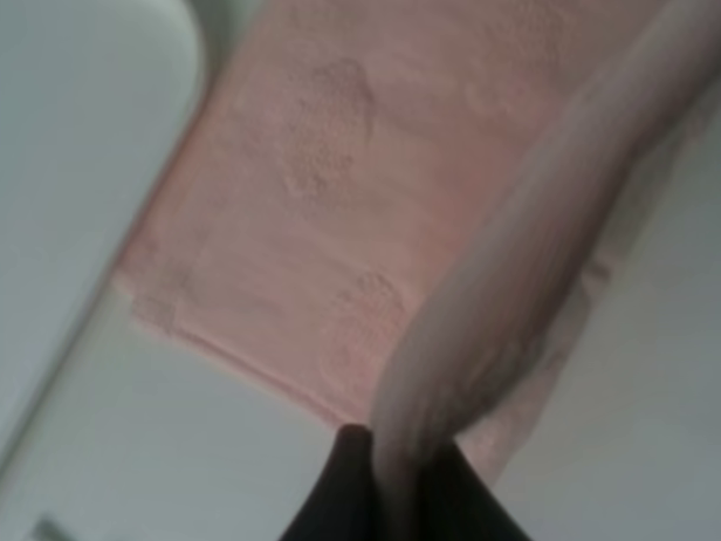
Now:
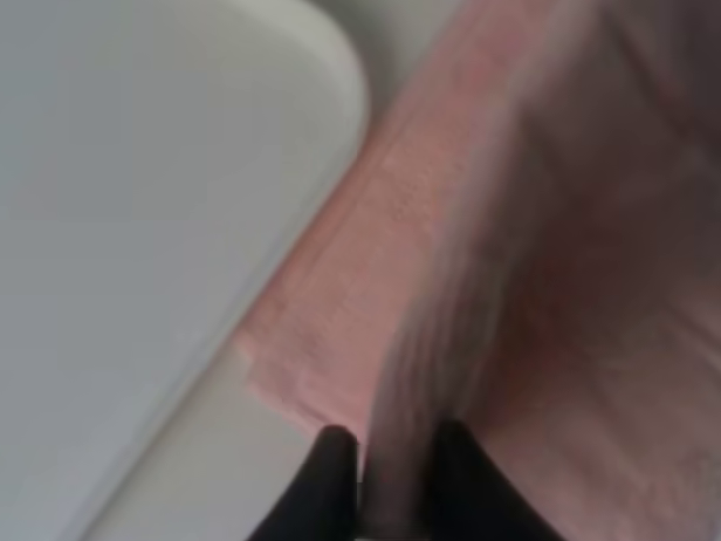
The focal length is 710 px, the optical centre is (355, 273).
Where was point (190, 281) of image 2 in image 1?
[70, 233]
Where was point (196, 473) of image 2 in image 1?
[94, 401]
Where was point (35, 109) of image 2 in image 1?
out of view
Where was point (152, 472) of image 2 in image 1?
[57, 405]
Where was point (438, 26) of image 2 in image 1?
out of view
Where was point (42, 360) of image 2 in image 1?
out of view
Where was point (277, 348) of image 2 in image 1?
[154, 284]
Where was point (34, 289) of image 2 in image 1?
out of view
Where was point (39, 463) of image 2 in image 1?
out of view
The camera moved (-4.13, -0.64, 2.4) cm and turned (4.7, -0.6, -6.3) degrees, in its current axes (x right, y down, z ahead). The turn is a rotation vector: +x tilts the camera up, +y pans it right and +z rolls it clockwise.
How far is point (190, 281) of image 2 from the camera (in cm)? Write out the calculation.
In image 1: (70, 233)
Lens distortion: small
Corrected for the turn = (70, 233) rotated by (-4.7, 0.6, 6.3) degrees = (82, 261)
Shift in x = 82 - 190 = -108 px
Pixels from centre = 82 - 355 = -273 px
Depth = (focal length * move right - pixels from centre * move ahead) / shift = (710 * (-4.13) - (-273) * 2.4) / (-108) = (-2932.3 - (-655.2)) / (-108) = -2277.1 / (-108) = 21.1 cm
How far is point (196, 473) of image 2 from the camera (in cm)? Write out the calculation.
In image 1: (94, 401)
Lens distortion: small
Corrected for the turn = (94, 401) rotated by (-4.7, 0.6, 6.3) degrees = (82, 432)
Shift in x = 82 - 196 = -114 px
Pixels from centre = 82 - 355 = -273 px
Depth = (focal length * move right - pixels from centre * move ahead) / shift = (710 * (-4.13) - (-273) * 2.4) / (-114) = (-2932.3 - (-655.2)) / (-114) = -2277.1 / (-114) = 20.0 cm
